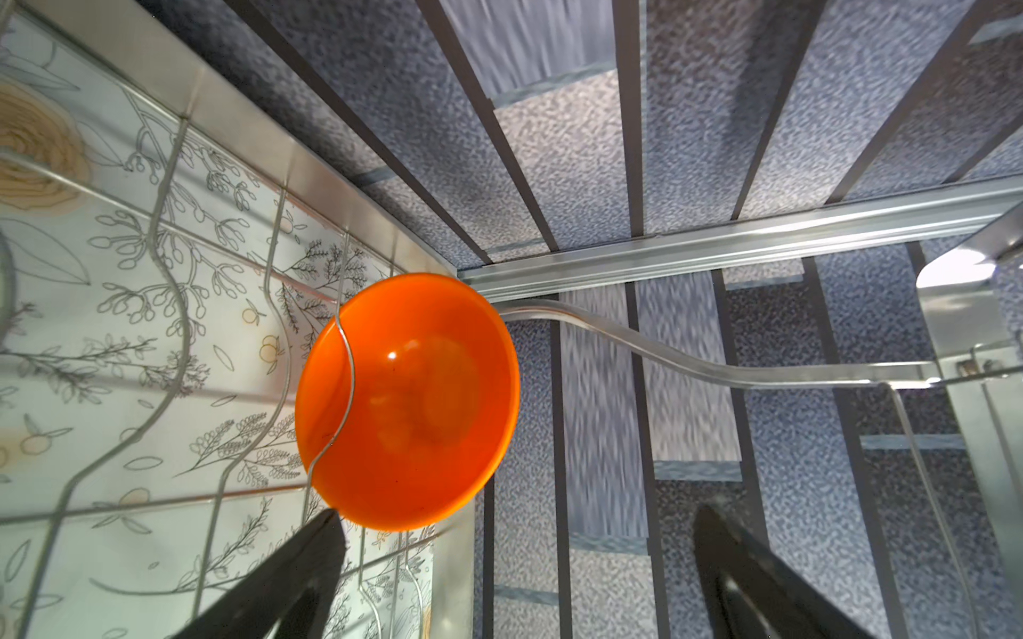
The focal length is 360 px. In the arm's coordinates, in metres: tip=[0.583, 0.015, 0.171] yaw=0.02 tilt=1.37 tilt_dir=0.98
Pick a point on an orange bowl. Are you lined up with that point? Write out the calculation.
Orange bowl: pixel (417, 451)
Spot straight below the gripper: (159, 517)
Gap right in the image ≈ 0.062 m
Gap up in the image ≈ 0.029 m
Image right, in the arm's axes = (cos(yaw), sin(yaw)) = (cos(0.02), sin(0.02)) = (1.000, 0.020)
Image up, in the arm's axes = (-sin(yaw), cos(yaw)) = (-0.020, 1.000)
Move = gap right × image right + gap up × image up = 0.062 × (1.000, 0.020) + 0.029 × (-0.020, 1.000) = (0.061, 0.030) m
Target = tip + move = (0.583, 0.015) + (0.061, 0.030) = (0.644, 0.045) m
Distance to move = √(0.061² + 0.030²) = 0.068 m
Lined up (within 0.02 m)? 0.068 ≥ 0.02, so no
